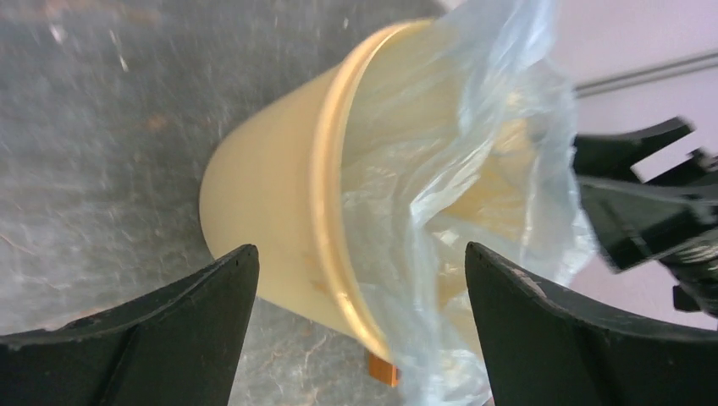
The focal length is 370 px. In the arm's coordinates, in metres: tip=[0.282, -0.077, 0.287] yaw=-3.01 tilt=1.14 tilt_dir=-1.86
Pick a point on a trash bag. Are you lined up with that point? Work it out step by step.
Trash bag: pixel (457, 175)
Where the gripper would land if it went straight down: (320, 249)
Offset right in the picture ≈ 0.092 m
Offset up in the picture ≈ 0.042 m
Picture right, in the arm's axes = (cos(yaw), sin(yaw)) = (cos(-3.01), sin(-3.01)) = (-0.991, -0.131)
Picture up, in the arm's axes = (-sin(yaw), cos(yaw)) = (0.131, -0.991)
Move = offset right × picture right + offset up × picture up = 0.092 × (-0.991, -0.131) + 0.042 × (0.131, -0.991) = (-0.086, -0.054) m
New position = tip + move = (0.282, -0.077) + (-0.086, -0.054) = (0.196, -0.131) m
Length of the move = √((-0.086)² + (-0.054)²) = 0.102 m
Lined up (within 0.02 m)? 0.102 ≥ 0.02, so no
